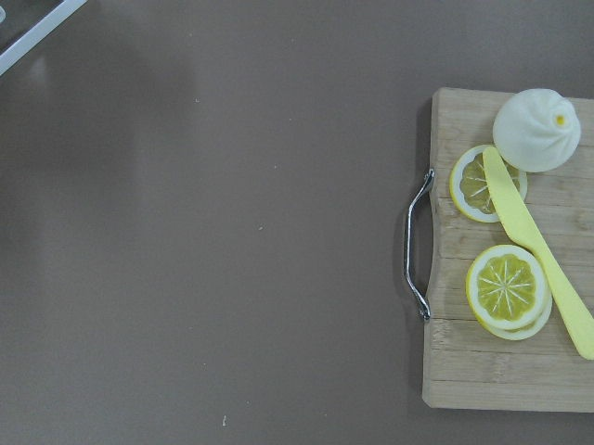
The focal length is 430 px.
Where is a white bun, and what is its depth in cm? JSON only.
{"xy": [536, 129], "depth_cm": 29.1}
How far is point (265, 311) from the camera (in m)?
0.325
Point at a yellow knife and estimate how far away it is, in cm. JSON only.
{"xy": [538, 250], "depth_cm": 31.3}
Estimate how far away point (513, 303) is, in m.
0.303
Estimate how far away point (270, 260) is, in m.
0.327
